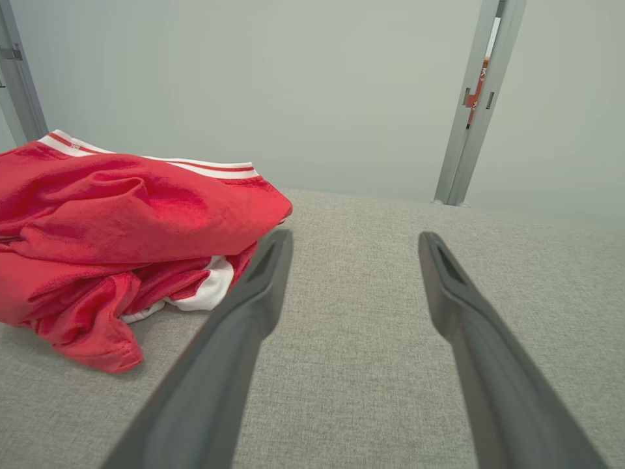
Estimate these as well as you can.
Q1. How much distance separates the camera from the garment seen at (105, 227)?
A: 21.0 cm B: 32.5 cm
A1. A

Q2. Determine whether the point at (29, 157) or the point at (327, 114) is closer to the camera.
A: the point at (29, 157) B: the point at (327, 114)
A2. A

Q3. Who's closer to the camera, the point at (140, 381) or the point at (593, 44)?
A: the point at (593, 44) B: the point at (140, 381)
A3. B

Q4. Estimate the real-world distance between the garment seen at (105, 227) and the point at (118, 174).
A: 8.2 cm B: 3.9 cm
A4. B

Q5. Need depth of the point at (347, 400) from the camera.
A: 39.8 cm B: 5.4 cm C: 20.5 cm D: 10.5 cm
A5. C

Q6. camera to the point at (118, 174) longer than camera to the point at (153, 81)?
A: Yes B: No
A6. B

